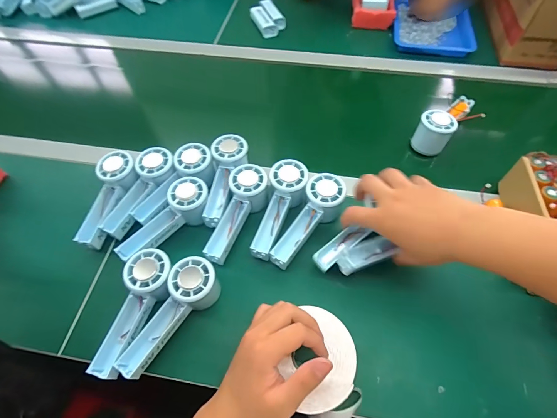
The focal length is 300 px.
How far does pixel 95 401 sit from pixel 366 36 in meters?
1.079

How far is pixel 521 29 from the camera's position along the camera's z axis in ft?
1.991

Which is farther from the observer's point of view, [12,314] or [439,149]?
[12,314]

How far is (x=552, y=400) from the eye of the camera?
35.5cm

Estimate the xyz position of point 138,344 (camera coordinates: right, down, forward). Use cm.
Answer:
(-16.9, 16.3, 36.4)

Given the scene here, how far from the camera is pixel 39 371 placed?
1.618 ft

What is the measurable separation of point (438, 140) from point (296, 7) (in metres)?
0.648

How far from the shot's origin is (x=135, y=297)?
15.14 inches

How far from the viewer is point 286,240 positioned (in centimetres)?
43.1

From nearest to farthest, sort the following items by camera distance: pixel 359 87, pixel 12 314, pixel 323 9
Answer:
pixel 12 314 < pixel 323 9 < pixel 359 87

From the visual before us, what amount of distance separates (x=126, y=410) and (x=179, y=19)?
1108mm

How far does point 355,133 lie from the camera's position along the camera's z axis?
3.785ft

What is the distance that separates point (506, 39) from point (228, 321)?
809 millimetres

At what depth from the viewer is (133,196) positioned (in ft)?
1.550

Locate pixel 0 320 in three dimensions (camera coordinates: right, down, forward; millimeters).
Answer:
(-512, 205, 555)

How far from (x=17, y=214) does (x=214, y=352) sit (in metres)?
0.466

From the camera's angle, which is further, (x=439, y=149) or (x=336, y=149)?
(x=336, y=149)

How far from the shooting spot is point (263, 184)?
448 millimetres

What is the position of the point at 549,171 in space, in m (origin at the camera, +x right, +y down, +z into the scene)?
(0.380, -0.053, 0.422)

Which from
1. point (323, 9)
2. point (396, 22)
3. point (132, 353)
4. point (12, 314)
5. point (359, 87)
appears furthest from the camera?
point (359, 87)

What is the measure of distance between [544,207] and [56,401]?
82.0 centimetres

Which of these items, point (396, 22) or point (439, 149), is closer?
point (439, 149)

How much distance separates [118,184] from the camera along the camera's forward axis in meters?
0.471
